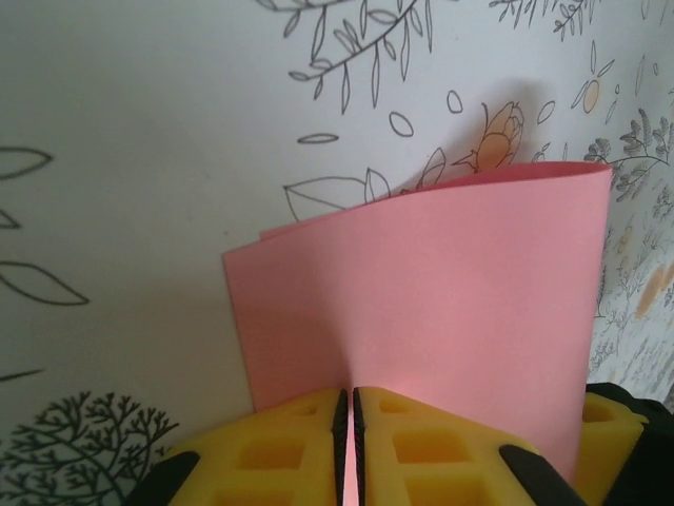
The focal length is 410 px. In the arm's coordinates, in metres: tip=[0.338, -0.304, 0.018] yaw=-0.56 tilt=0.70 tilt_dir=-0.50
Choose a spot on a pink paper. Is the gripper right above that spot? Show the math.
Pink paper: pixel (445, 295)
Spot straight below the gripper: (344, 400)
Gap right in the image ≈ 0.024 m
Gap up in the image ≈ 0.022 m
Image right, in the arm's axes = (cos(yaw), sin(yaw)) = (cos(-0.56), sin(-0.56)) = (0.847, -0.531)
Image up, in the arm's axes = (-sin(yaw), cos(yaw)) = (0.531, 0.847)
Move = gap right × image right + gap up × image up = 0.024 × (0.847, -0.531) + 0.022 × (0.531, 0.847) = (0.032, 0.006) m
Goal = tip + move = (0.338, -0.304) + (0.032, 0.006) = (0.370, -0.298) m
Distance to move = √(0.032² + 0.006²) = 0.033 m
Lined up (within 0.02 m)? 0.033 ≥ 0.02, so no
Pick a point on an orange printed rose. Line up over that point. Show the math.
Orange printed rose: pixel (501, 136)
Spot straight below the gripper: (344, 400)
Gap right in the image ≈ 0.049 m
Gap up in the image ≈ 0.054 m
Image right, in the arm's axes = (cos(yaw), sin(yaw)) = (cos(-0.56), sin(-0.56)) = (0.847, -0.531)
Image up, in the arm's axes = (-sin(yaw), cos(yaw)) = (0.531, 0.847)
Move = gap right × image right + gap up × image up = 0.049 × (0.847, -0.531) + 0.054 × (0.531, 0.847) = (0.070, 0.020) m
Goal = tip + move = (0.338, -0.304) + (0.070, 0.020) = (0.408, -0.284) m
Distance to move = √(0.070² + 0.020²) = 0.073 m
Lined up before moving (within 0.02 m)? 0.073 ≥ 0.02, so no
